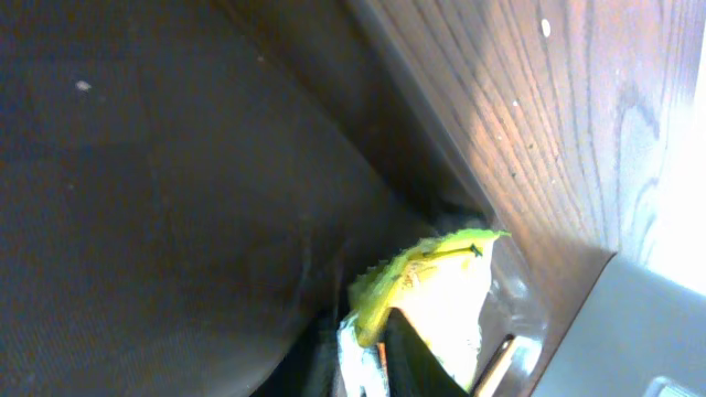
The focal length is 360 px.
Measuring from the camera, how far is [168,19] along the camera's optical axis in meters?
0.054

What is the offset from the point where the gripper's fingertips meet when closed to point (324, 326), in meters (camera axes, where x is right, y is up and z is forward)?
(-0.008, -0.001, 0.003)

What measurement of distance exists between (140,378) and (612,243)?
0.331 metres

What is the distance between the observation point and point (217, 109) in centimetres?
6.3

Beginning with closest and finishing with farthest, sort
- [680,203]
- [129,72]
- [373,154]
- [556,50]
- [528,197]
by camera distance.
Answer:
[129,72] → [373,154] → [556,50] → [528,197] → [680,203]

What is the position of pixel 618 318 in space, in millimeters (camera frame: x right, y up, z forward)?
(203, -92, 275)

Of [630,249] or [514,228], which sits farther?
[630,249]

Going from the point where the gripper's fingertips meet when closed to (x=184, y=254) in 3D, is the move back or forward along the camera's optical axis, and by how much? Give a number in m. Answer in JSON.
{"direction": "back", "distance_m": 0.027}

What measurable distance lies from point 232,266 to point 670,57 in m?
0.277

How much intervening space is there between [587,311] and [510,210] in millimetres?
203

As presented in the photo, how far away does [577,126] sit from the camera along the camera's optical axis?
16.5cm

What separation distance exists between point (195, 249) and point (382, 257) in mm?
54

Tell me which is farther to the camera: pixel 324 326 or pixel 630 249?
pixel 630 249

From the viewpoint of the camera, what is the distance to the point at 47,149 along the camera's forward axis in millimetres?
51

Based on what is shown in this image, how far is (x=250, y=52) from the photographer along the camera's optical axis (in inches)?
2.49

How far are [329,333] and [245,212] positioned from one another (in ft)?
0.121

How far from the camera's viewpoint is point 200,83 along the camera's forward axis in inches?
2.37

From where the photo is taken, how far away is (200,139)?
6.3cm

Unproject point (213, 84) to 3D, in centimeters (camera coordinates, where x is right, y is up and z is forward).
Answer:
(-2.5, 2.0, 6.1)

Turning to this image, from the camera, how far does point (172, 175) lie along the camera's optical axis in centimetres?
6.2

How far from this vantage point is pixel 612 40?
0.157 m

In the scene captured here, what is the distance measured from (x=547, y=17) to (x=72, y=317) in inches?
5.97

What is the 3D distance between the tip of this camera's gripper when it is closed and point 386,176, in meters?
0.041

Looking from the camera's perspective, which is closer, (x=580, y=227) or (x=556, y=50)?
(x=556, y=50)

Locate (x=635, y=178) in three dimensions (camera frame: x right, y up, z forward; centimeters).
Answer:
(20.7, 1.6, 26.3)

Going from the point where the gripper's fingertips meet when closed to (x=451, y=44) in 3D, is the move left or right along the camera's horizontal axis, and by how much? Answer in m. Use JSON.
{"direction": "right", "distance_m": 0.026}

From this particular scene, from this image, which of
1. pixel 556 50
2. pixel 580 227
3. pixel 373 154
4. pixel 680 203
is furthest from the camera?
pixel 680 203
